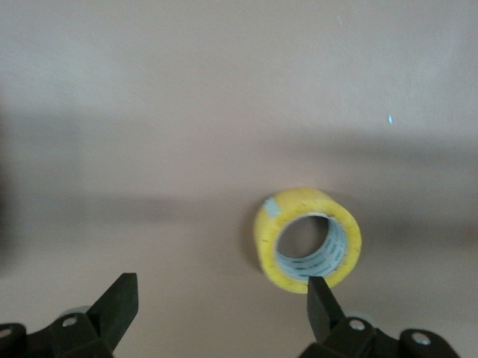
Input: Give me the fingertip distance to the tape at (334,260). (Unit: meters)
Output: 0.197
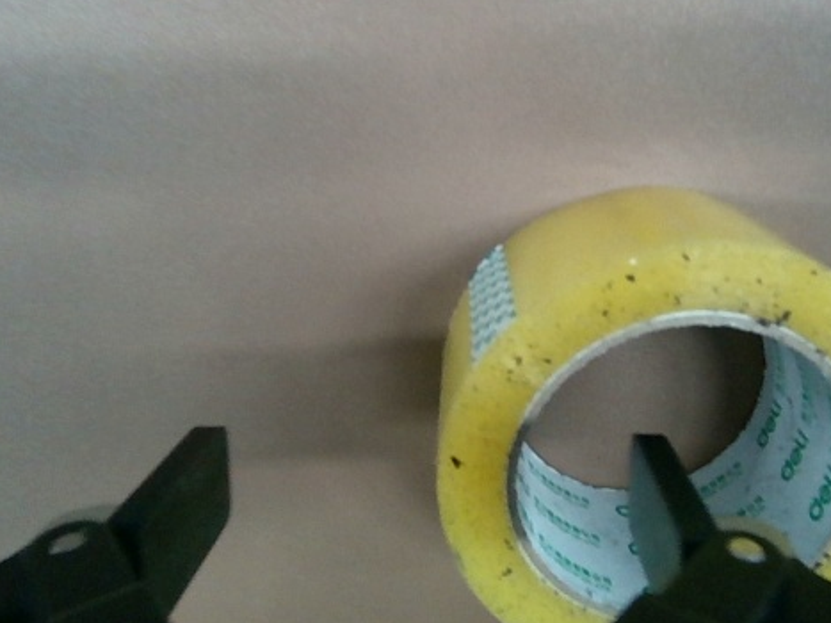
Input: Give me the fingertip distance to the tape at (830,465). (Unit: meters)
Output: 0.093
